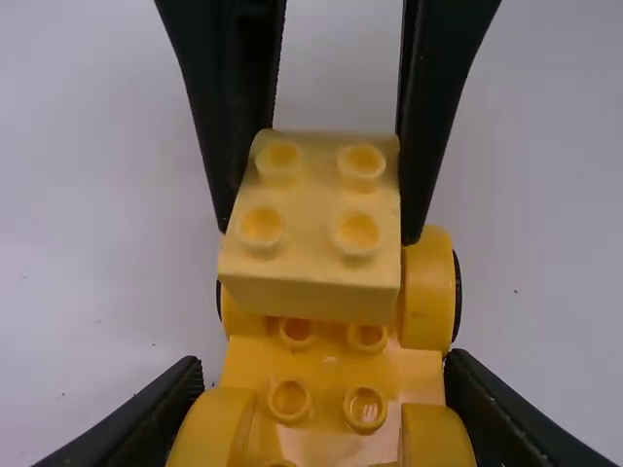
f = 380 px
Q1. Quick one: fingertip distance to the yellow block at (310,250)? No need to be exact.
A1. 4 cm.

